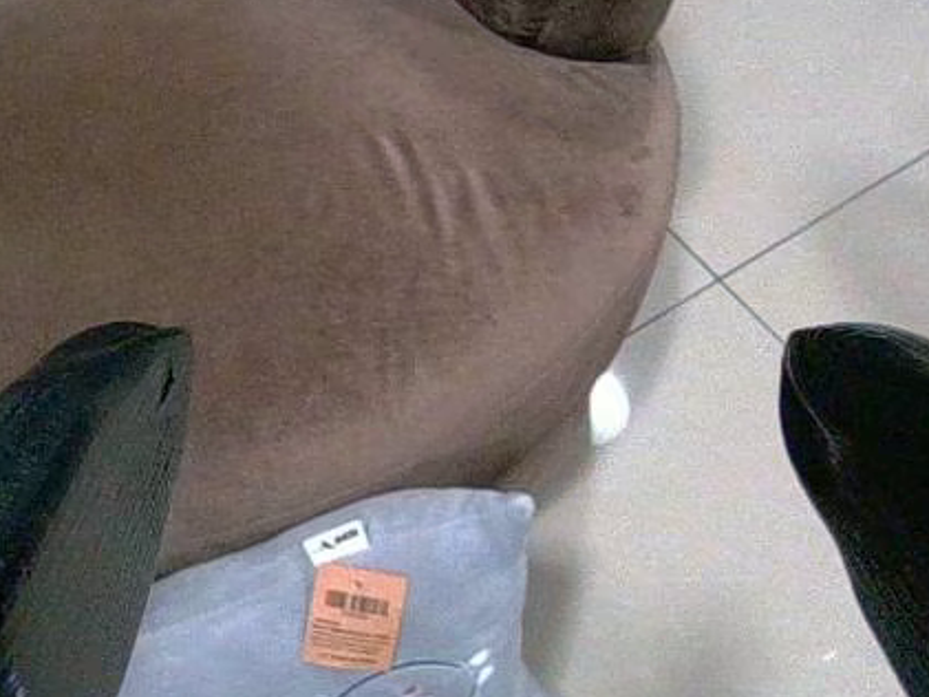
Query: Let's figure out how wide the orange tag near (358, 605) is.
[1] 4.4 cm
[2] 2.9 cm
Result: [1]
